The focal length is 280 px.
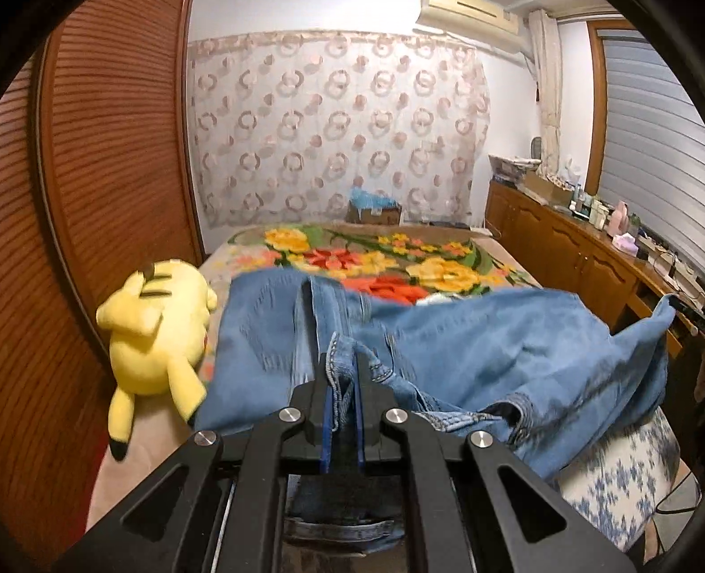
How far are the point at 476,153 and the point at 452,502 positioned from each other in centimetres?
228.5

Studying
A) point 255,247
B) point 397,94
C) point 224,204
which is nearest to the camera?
point 255,247

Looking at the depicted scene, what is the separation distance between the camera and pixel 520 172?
5.383 ft

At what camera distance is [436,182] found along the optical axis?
192.7 centimetres

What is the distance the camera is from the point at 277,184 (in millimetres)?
1851

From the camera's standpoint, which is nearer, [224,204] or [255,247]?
[255,247]

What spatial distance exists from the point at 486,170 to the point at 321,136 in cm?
132.2

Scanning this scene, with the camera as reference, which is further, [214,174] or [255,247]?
[214,174]

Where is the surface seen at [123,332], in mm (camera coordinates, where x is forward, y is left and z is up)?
(382, 431, -83)

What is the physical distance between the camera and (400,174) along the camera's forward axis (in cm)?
188.4

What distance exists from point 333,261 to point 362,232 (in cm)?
35.2

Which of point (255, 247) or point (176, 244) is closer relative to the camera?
point (176, 244)

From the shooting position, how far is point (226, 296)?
30.65 inches

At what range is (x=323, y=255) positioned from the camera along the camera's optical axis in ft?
3.654

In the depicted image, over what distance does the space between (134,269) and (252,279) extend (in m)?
0.588

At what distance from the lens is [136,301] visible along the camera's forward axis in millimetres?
421

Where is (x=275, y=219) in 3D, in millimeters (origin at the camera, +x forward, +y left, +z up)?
(1977, 576, 504)

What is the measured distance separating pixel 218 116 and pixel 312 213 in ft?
3.439

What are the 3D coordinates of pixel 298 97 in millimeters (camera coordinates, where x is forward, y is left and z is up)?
(1553, 354, 1302)

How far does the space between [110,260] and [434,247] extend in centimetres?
126.6

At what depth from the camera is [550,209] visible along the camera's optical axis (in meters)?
1.372

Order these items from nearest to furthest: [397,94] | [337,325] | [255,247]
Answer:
[337,325] → [255,247] → [397,94]

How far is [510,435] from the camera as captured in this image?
12.3 cm
